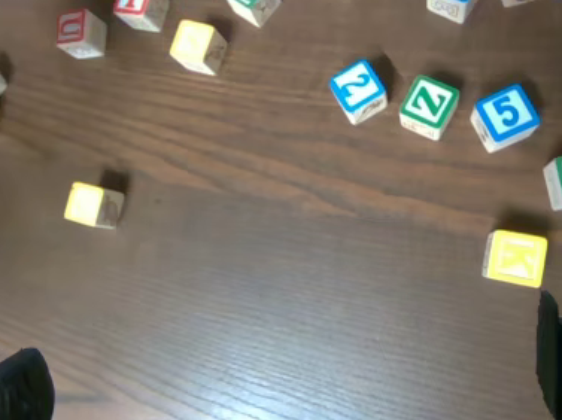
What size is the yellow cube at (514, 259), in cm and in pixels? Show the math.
Actual size ≈ 3.0 cm
Endpoints: (511, 282), (519, 233)
Apparent size = √((519 − 511)² + (282 − 233)²) = 50 px
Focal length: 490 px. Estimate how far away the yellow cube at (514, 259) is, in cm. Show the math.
Distance = focal length × actual size ÷ apparent size = 490 × 3.0 ÷ 50 = 29.4 cm
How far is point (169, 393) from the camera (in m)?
0.374
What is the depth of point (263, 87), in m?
0.387
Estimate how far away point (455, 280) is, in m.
0.328
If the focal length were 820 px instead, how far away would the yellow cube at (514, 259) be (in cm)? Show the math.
Distance = focal length × actual size ÷ apparent size = 820 × 3.0 ÷ 50 = 49.2 cm
